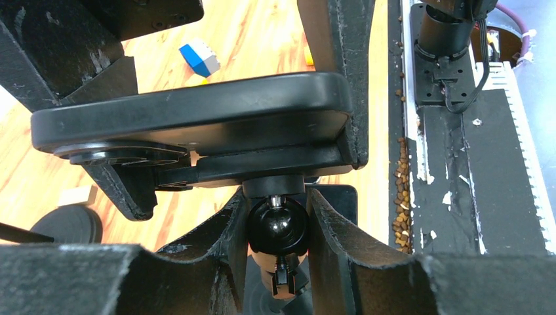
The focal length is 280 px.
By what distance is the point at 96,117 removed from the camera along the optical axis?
0.206 feet

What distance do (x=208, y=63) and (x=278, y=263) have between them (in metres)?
0.419

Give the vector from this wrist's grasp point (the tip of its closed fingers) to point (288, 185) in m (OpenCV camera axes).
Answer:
(0.003, -0.008, -0.041)

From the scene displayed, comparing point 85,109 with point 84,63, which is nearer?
point 85,109

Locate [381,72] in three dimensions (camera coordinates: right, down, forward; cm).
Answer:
(14.1, -12.6, 40.7)

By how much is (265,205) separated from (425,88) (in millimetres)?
341

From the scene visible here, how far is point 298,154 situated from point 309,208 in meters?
0.028

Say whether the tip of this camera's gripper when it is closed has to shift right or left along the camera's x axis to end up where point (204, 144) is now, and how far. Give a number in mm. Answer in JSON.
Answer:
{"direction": "left", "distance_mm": 21}

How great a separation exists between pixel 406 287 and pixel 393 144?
13.60 inches

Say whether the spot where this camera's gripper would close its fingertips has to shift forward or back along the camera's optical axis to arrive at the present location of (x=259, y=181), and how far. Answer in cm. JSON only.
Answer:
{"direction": "back", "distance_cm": 4.2}

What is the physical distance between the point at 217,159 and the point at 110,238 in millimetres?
348

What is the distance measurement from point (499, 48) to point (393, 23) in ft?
0.504

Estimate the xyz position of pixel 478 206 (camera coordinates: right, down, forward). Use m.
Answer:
(0.202, 0.048, 0.289)

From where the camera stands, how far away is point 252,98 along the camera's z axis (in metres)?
0.065

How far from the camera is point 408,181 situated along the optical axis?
0.326 meters

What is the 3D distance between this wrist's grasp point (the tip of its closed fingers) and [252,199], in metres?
0.035

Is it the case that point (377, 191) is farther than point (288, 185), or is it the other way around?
point (377, 191)

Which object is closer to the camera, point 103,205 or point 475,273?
point 475,273

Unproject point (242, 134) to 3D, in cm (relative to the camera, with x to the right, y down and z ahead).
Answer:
(-1.1, -0.7, 7.7)

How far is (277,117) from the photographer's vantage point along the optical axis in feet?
0.223

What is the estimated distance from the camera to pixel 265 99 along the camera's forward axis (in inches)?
2.57

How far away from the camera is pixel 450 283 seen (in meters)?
0.033

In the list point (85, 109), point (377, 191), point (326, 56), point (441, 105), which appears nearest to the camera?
point (85, 109)

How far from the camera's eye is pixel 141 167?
10.0 cm

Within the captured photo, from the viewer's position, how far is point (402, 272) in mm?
34

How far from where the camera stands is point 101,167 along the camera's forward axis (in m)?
0.084

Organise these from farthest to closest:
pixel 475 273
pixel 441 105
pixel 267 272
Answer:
pixel 441 105 > pixel 267 272 > pixel 475 273
